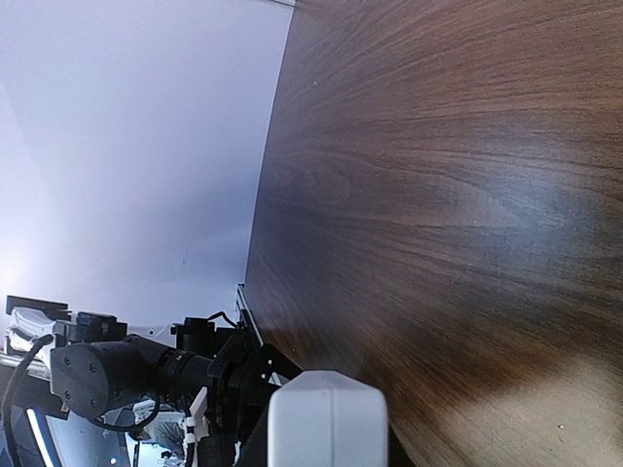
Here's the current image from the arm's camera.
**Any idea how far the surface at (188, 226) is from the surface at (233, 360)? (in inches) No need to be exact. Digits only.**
21

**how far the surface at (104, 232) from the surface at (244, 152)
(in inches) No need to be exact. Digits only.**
15

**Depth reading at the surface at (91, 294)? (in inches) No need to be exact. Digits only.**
26

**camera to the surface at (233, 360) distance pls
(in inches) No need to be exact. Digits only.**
10

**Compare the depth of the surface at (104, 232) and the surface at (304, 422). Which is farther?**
surface at (104, 232)

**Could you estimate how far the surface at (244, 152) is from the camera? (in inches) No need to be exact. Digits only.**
29

